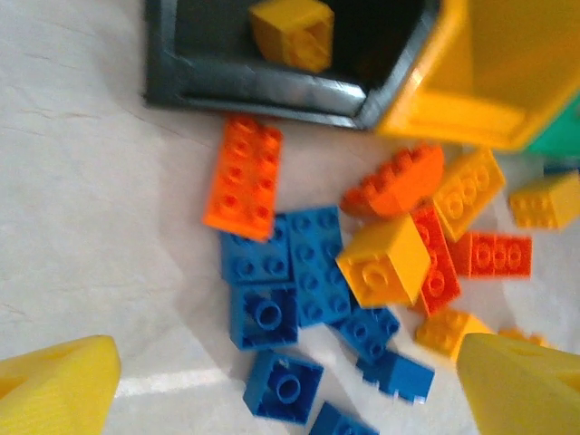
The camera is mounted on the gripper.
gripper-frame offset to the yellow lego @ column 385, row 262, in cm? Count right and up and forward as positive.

[5.0, -2.6, 8.3]

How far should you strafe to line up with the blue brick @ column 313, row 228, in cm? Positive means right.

1.5

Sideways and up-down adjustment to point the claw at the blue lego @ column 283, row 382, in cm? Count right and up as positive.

[-0.1, -8.4]

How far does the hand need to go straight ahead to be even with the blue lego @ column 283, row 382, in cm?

5.9

